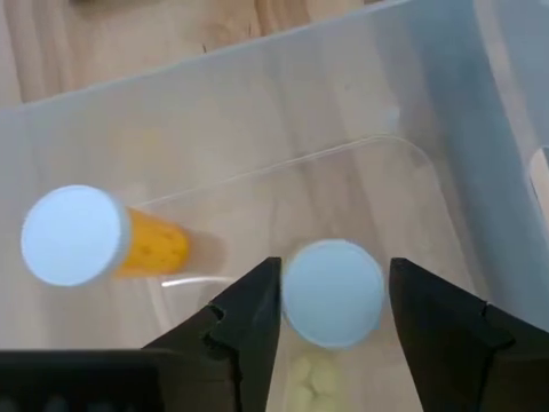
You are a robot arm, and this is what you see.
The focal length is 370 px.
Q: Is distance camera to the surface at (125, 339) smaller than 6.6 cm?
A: no
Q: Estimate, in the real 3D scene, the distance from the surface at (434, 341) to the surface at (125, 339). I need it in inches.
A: About 5.2 in apart.
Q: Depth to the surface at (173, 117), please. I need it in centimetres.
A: Estimated at 17.1 cm.
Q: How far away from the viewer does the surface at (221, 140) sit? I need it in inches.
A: 6.6 in from the camera.
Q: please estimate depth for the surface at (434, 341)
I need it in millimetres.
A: 75 mm.
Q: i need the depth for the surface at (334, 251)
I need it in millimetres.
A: About 90 mm from the camera.
